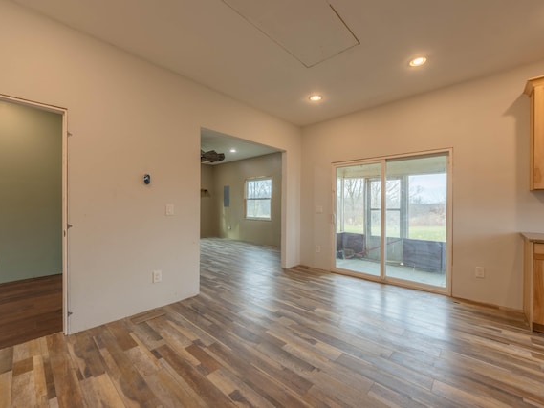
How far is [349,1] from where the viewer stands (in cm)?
180

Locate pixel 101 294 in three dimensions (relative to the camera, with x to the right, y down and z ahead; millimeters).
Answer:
(-1661, 892, 2433)

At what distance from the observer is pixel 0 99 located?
6.54 feet

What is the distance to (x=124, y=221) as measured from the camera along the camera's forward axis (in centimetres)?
256

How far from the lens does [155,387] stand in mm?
1614

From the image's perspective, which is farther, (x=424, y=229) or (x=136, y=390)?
(x=424, y=229)

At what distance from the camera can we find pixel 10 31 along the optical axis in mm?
1990

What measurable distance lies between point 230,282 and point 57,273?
293 centimetres

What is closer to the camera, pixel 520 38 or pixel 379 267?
pixel 520 38

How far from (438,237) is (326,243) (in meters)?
1.76

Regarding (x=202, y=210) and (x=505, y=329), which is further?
(x=202, y=210)

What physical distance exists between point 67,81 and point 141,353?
2454 millimetres

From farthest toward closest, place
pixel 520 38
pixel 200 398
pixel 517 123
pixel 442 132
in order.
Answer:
pixel 442 132
pixel 517 123
pixel 520 38
pixel 200 398

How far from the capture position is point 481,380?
5.08 ft

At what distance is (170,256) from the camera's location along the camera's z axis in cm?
292

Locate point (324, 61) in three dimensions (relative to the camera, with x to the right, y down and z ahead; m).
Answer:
(0.58, -1.56, 2.56)

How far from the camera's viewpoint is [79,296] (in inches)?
91.1

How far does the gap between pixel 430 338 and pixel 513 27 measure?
2.84 metres

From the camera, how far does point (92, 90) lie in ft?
7.80

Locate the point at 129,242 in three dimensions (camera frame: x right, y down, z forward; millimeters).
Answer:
(-1491, 403, 2595)

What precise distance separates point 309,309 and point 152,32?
3.23 m

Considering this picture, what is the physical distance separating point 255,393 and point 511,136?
11.9 feet

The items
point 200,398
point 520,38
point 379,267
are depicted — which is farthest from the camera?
point 379,267
